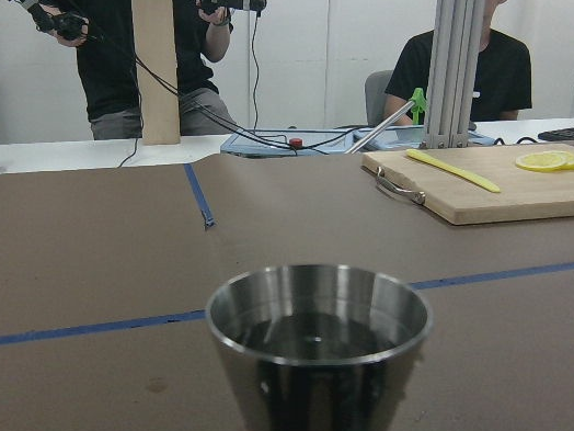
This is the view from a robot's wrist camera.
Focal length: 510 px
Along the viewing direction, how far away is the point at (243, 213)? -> 53.1 cm
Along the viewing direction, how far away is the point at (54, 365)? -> 29.0 cm
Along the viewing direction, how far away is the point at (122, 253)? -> 43.2 cm
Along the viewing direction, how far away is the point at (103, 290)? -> 37.5 cm
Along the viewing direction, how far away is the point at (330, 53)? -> 266.0 cm
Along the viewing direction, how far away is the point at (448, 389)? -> 27.9 cm
